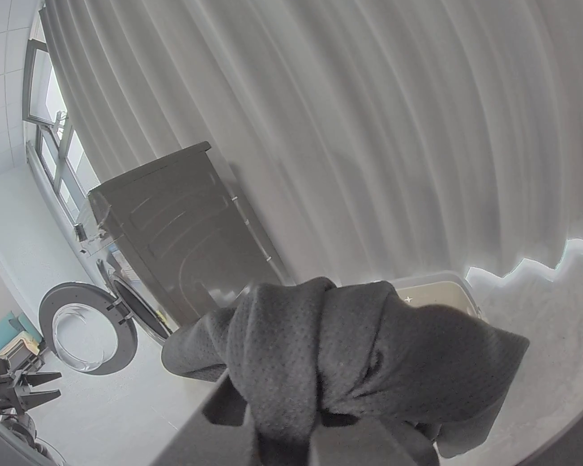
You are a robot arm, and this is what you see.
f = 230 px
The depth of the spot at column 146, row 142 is 97.9 cm.
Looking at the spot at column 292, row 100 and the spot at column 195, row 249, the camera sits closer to the spot at column 195, row 249.
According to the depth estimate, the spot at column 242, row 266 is 73.5 cm from the camera.
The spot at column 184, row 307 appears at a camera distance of 54.6 cm.
